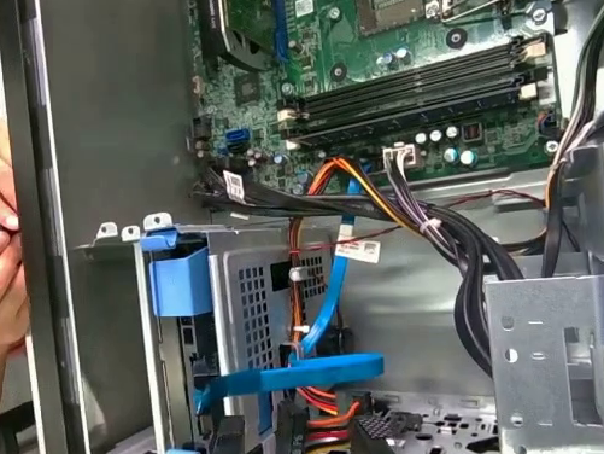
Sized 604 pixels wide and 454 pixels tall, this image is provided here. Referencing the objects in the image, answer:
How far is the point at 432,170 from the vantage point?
304 mm

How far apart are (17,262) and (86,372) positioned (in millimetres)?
284

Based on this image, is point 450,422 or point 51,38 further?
point 450,422

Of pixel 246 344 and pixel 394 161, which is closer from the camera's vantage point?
pixel 246 344

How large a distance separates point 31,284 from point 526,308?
0.736 ft

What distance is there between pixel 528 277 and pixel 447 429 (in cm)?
11.5

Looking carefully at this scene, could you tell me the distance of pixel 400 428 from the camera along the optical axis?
0.931 ft

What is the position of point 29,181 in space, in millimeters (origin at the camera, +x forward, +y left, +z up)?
(235, 139, 23)

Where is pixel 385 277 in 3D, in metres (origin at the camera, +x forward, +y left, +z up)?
(0.336, -0.057, -0.035)

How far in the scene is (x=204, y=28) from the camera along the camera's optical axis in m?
0.369

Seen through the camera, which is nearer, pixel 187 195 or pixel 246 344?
pixel 246 344

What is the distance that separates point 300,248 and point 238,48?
0.129m

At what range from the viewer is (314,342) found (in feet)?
0.907

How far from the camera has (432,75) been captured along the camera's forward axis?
0.971 ft

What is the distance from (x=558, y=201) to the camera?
0.710 ft

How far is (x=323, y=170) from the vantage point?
0.297 meters

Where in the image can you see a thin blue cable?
[291,377]

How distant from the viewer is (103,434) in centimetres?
24.9
